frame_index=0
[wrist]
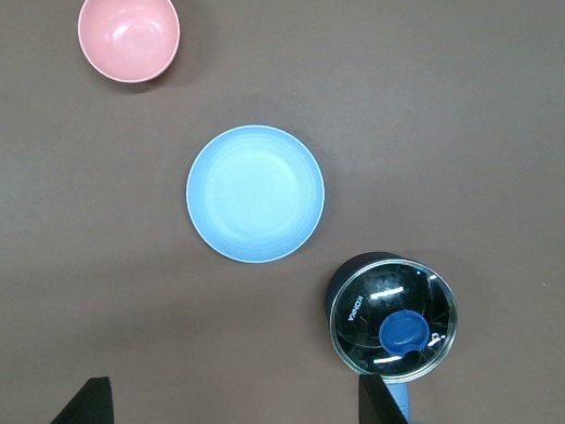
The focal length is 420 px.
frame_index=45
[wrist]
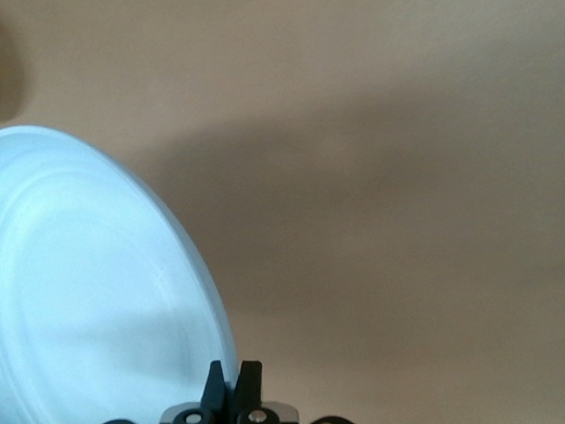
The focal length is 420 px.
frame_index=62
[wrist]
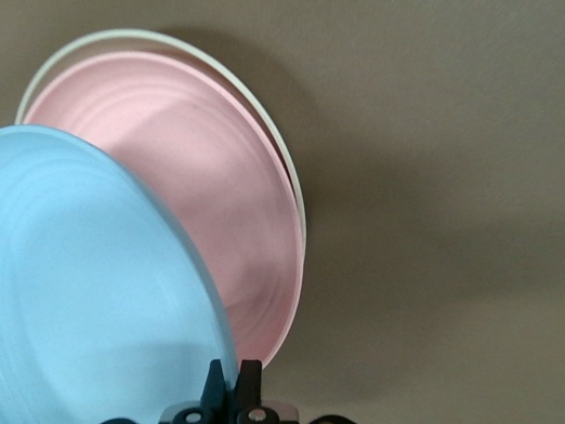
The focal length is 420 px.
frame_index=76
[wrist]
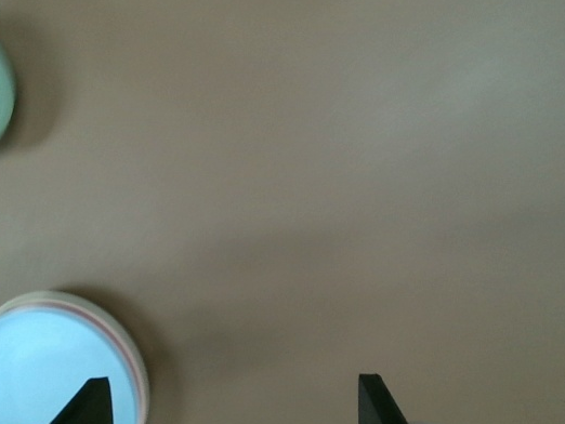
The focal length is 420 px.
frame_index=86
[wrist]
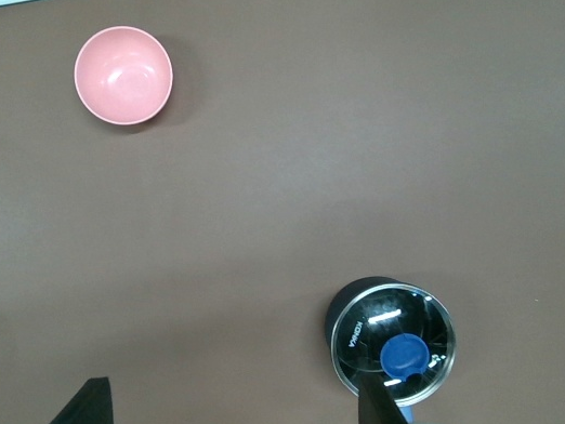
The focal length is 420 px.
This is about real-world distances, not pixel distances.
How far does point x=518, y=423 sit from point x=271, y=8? distance from point x=271, y=8 to point x=518, y=423 is roughly 76.3 cm
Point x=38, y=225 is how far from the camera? Point x=38, y=225 is at a depth of 62.8 cm.
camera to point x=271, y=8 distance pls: The z-distance from the camera to point x=271, y=8 is 64.7 cm.
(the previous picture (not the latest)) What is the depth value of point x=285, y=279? The camera sees point x=285, y=279 at a depth of 40.9 cm.
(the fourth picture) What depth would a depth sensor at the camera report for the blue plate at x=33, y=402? The estimated depth of the blue plate at x=33, y=402 from the camera is 39.8 cm.
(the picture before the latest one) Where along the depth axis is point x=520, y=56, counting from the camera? Point x=520, y=56 lies at roughly 37.7 cm from the camera.
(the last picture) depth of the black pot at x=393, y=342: The image puts the black pot at x=393, y=342 at a depth of 53.8 cm.
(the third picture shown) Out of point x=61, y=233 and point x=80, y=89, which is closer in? Between point x=80, y=89 and point x=61, y=233, the nearer to the camera turns out to be point x=61, y=233.
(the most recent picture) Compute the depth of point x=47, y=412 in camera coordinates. The depth at point x=47, y=412 is 63.0 cm.
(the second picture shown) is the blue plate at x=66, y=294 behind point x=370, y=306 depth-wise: nope
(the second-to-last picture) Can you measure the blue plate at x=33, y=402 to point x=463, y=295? The segment joining the blue plate at x=33, y=402 and point x=463, y=295 has a length of 43.4 cm.
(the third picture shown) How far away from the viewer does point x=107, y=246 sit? Looking through the camera, point x=107, y=246 is about 18.5 cm away.
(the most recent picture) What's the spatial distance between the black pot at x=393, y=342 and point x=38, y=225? A straight line from the black pot at x=393, y=342 to point x=38, y=225 would be 54.9 cm long.
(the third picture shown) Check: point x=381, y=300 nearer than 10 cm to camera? nope
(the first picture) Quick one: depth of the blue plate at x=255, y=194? The z-distance from the camera to the blue plate at x=255, y=194 is 62.7 cm.
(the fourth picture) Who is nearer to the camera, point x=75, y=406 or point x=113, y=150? Point x=75, y=406 and point x=113, y=150 differ in depth, and the closer of them is point x=75, y=406.
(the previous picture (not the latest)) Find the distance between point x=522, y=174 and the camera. The estimated depth of point x=522, y=174 from the camera is 38.2 cm.
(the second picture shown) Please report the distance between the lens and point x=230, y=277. The image puts point x=230, y=277 at a depth of 49.1 cm.
